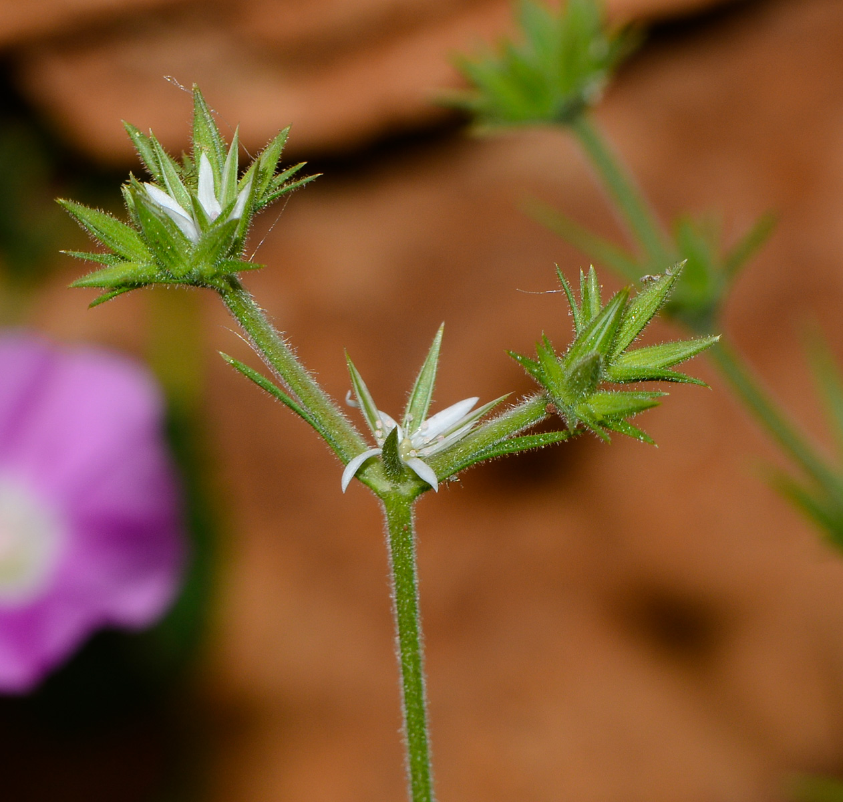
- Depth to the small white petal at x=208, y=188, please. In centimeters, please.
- 10.2 centimeters.
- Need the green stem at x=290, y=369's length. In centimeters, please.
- 1.5 centimeters.
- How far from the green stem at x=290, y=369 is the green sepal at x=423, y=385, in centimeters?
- 1.0 centimeters.
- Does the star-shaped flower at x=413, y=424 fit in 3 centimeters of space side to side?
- Yes.
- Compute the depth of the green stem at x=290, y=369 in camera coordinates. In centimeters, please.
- 10.1 centimeters.
